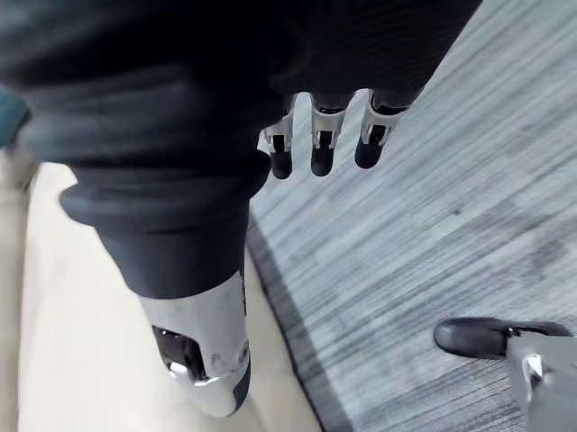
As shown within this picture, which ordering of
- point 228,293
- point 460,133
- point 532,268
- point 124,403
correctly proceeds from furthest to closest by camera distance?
point 460,133, point 532,268, point 124,403, point 228,293

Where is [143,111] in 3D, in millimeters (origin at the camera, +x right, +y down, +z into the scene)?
(-22, -19, 44)

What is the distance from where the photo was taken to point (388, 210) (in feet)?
1.989

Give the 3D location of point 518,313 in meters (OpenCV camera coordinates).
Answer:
(0.398, 0.146, 0.453)

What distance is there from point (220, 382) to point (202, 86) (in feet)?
0.254

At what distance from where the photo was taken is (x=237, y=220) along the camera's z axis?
0.200 ft

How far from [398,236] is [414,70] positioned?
22.07 inches

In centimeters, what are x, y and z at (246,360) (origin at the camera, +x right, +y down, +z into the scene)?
(-1.1, 4.2, 8.6)

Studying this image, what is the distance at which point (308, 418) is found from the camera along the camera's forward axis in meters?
0.551

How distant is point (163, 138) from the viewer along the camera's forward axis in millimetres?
45

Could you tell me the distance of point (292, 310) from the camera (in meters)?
0.684

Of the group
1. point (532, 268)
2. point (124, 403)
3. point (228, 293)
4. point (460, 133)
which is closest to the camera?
point (228, 293)

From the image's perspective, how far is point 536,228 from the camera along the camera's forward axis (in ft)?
1.530

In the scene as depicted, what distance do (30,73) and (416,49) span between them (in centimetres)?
7.5

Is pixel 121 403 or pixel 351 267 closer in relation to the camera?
pixel 121 403

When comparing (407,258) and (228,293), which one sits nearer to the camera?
(228,293)

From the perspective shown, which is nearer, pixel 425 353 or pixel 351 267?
pixel 425 353

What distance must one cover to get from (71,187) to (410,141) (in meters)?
0.679

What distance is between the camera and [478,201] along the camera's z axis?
0.521 meters

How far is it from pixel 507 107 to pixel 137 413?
0.810 meters

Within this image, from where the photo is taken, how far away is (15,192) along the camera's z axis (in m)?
0.944

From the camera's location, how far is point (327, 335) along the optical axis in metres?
0.622
